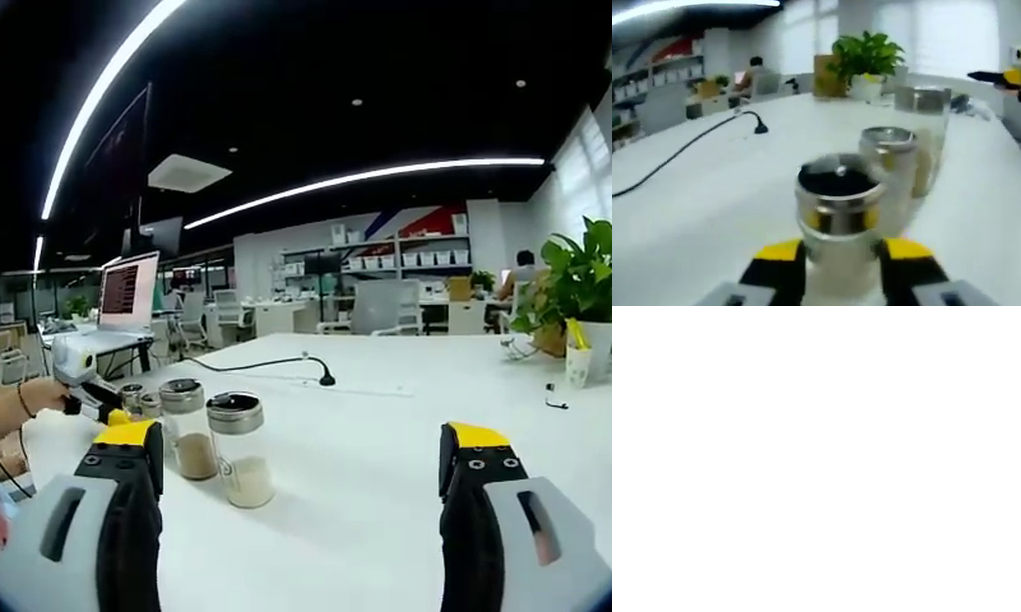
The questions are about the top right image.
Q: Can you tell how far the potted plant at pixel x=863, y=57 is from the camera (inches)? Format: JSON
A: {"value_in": 33.2}
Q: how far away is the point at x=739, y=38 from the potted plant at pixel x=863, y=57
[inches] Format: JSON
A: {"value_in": 202.4}
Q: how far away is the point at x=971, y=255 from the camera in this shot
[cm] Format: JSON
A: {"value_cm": 10.7}
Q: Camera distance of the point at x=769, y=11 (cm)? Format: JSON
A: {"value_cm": 387.0}
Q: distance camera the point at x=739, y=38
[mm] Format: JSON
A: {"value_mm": 4458}
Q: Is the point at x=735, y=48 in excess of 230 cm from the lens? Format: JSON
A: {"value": true}
